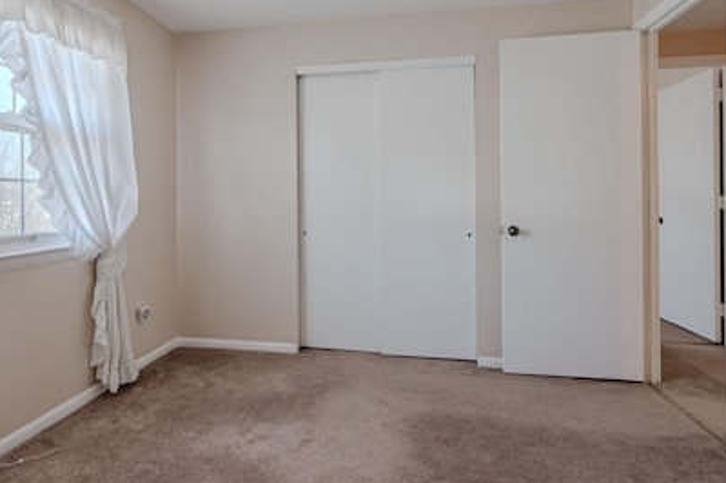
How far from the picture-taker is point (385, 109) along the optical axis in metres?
3.40

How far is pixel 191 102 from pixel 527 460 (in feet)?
10.5

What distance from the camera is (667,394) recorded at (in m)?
3.07

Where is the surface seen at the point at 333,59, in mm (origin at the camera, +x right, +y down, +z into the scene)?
(-238, -1384, 3354)

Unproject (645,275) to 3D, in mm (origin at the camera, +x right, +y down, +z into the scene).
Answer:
(1763, 184, 3188)

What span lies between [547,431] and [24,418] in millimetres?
2567

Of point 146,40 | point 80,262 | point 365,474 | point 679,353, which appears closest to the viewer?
point 365,474

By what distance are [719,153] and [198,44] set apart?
4.22 meters

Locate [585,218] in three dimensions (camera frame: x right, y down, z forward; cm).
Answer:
(140, -17, 315)

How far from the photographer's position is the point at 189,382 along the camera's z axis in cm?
296

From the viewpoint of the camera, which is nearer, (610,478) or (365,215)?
(610,478)

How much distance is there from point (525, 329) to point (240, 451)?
198cm

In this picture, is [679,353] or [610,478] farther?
[679,353]

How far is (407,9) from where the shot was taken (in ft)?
10.5

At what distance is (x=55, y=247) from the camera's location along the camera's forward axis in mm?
2299

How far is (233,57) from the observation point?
3.42 metres

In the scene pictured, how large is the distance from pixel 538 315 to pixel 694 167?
2135 millimetres

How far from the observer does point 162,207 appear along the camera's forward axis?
3373 mm

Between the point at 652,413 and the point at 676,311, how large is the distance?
214 cm

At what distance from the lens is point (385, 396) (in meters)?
2.88

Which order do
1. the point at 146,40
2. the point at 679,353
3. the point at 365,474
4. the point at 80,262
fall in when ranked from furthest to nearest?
the point at 679,353 → the point at 146,40 → the point at 80,262 → the point at 365,474

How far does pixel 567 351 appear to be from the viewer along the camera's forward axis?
3.25 metres

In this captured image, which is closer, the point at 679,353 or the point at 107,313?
the point at 107,313
